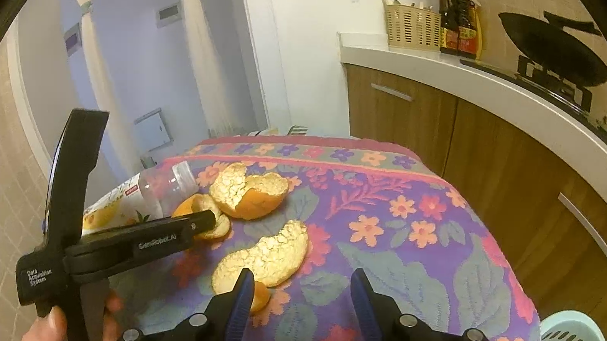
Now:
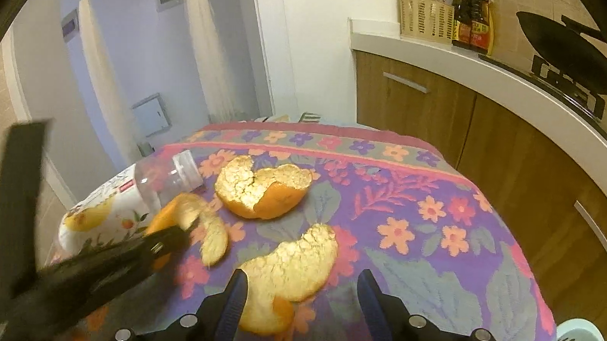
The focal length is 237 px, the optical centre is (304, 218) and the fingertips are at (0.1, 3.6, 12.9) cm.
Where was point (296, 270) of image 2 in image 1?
[274, 261]
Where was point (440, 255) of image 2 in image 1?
[407, 247]
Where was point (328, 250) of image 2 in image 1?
[301, 242]
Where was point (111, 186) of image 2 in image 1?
[118, 191]
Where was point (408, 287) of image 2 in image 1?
[375, 276]
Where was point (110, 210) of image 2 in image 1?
[117, 210]
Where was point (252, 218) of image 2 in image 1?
[238, 218]
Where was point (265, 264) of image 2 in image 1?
[248, 256]
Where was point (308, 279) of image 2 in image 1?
[283, 268]
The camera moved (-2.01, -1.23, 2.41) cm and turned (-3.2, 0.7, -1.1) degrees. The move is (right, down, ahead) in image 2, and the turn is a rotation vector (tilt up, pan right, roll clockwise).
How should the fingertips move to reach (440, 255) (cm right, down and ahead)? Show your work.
Same point in image 1: (407, 247)
Lens distortion: too large to triangulate
Depth ≈ 14.9 cm
Right of the camera ≈ 9.8 cm
Down from the camera ≈ 2.7 cm
Offset = (right, down, depth) − fingertips = (9.8, 2.7, 14.9) − (0.1, 3.6, 12.9) = (9.7, -0.9, 2.0) cm
Would closing now pinch that exact spot? no
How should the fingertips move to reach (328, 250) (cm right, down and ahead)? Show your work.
Same point in image 1: (301, 242)
Lens distortion: small
With the camera's turn undone = (301, 242) rotated by (3.2, -0.7, 1.1) degrees = (298, 229)
Disparity in x = 298 − 328 = -30 px
Pixels from centre = 298 − 304 = -6 px
Depth = (focal length × move right − pixels from centre × move ahead) / disparity = (237 × (-2.01) − (-6) × 2.41) / (-30) = (-476.37 − (-14.46)) / (-30) = -461.91 / (-30) = 15.4 cm
Right of the camera = (x − centre x) × depth / focal length = (328 − 304) × 15.4 / 237 = 1.6 cm
Down from the camera = (y − centre y) × depth / focal length = (250 − 218) × 15.4 / 237 = 2.1 cm
Offset = (right, down, depth) − fingertips = (1.6, 2.1, 15.4) − (0.1, 3.6, 12.9) = (1.5, -1.5, 2.5) cm
Would closing now pinch that exact spot? no
